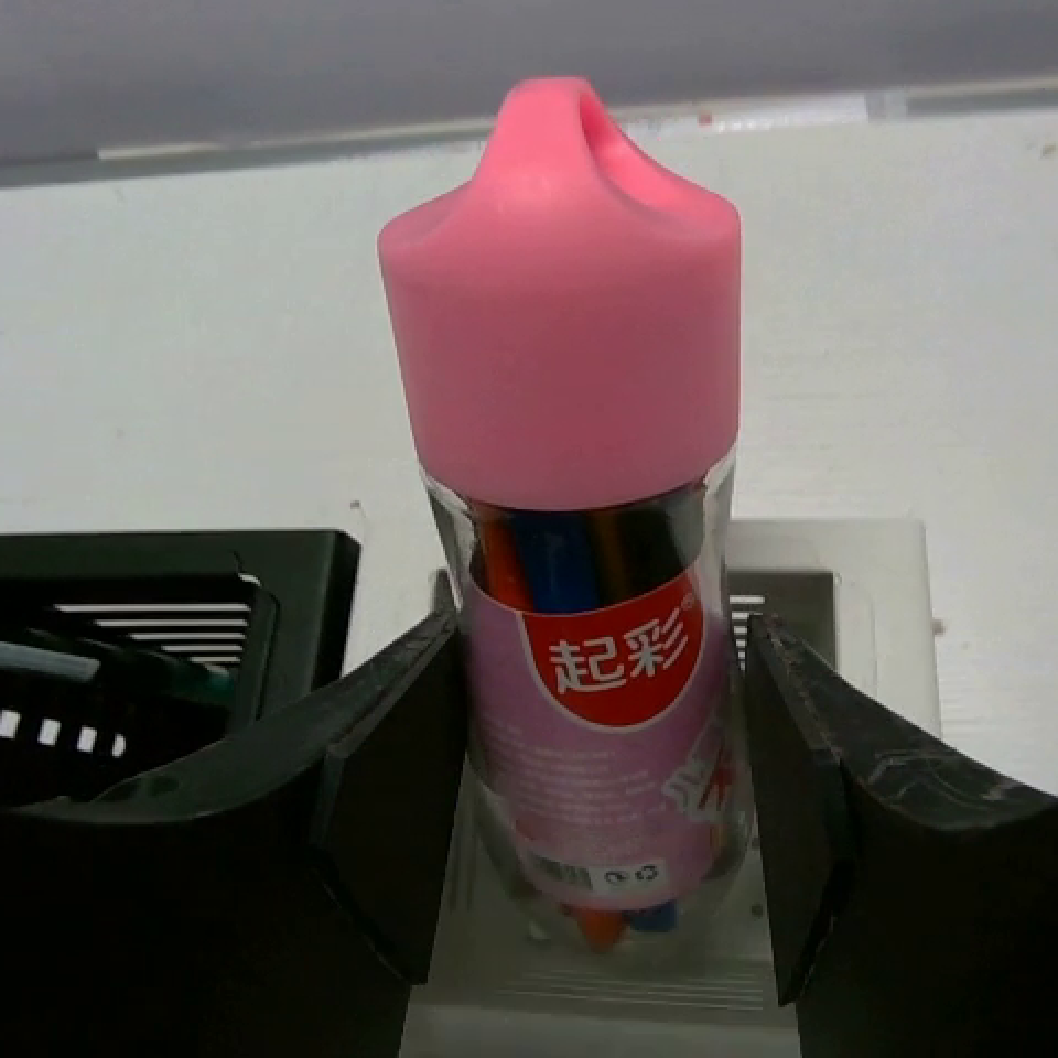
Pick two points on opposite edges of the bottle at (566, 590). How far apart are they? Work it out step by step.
Actual size ≈ 12.3 cm
Edge pixels: (556, 80), (573, 937)
Apparent size = √((573 − 556)² + (937 − 80)²) = 857 px
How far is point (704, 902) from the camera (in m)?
0.136
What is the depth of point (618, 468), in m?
0.100
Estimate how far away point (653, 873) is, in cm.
12.8
